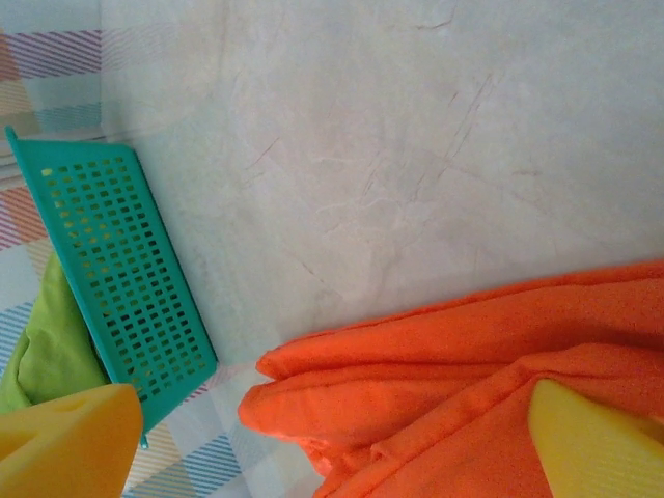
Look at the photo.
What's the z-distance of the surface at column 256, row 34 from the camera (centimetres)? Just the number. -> 15.9
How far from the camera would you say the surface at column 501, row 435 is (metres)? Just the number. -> 0.104
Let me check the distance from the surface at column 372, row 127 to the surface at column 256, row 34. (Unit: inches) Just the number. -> 2.9
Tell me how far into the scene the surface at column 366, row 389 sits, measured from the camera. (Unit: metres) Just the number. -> 0.146
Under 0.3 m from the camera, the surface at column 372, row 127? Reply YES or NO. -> YES
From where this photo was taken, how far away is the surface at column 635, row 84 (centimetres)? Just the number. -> 6.7
